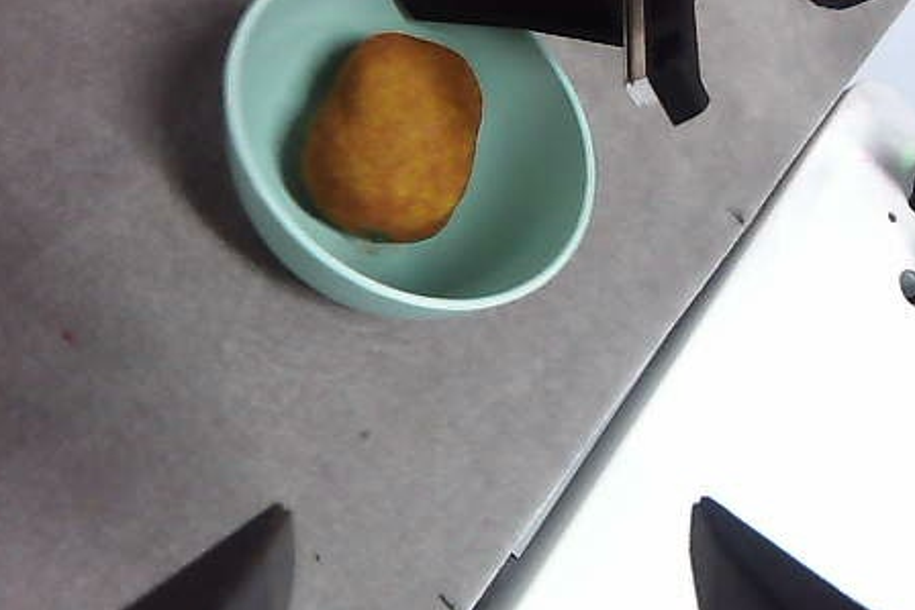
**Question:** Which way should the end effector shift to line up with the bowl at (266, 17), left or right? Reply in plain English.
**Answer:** Left, I think.

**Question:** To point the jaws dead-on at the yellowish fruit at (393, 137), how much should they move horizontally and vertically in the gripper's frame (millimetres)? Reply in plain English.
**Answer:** 32 mm left and 20 mm up to line up with the yellowish fruit at (393, 137).

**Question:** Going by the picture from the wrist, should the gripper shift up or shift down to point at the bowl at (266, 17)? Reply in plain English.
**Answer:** In the picture, up.

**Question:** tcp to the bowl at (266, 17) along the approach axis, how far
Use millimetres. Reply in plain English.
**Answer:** 179 mm.

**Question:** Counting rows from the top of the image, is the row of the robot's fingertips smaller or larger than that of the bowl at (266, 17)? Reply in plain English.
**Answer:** The row number is larger for the robot's fingertips.

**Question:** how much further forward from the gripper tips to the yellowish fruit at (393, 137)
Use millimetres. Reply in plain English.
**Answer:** 179 mm forward.

